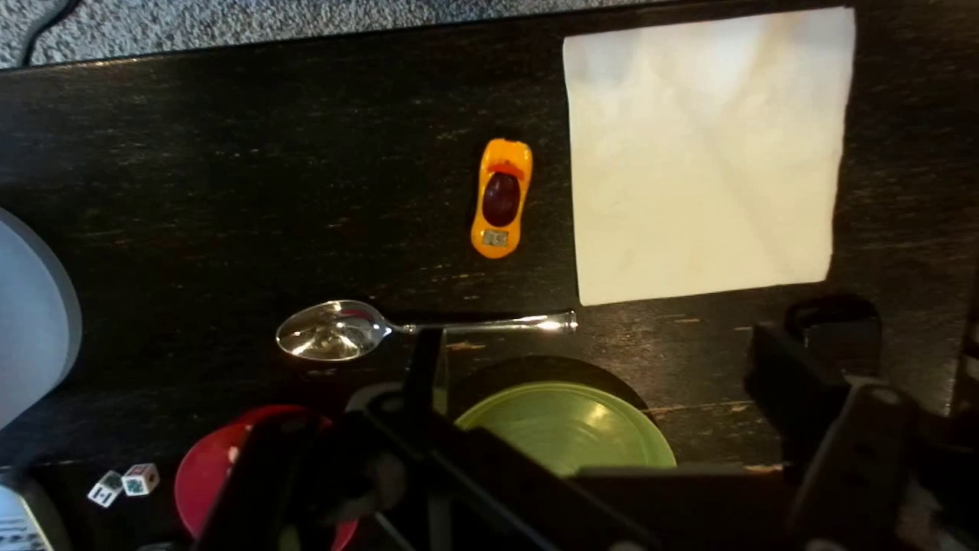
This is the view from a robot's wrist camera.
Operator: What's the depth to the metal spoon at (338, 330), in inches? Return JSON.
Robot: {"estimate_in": 14.4}
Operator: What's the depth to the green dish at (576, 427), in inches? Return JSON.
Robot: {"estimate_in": 15.8}
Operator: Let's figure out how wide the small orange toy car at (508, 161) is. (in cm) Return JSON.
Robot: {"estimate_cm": 2.7}
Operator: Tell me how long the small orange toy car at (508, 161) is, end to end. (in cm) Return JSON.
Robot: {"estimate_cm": 7.2}
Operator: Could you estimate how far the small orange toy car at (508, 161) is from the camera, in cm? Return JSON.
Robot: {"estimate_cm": 32.6}
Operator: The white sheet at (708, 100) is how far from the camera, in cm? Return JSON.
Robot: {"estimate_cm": 33.3}
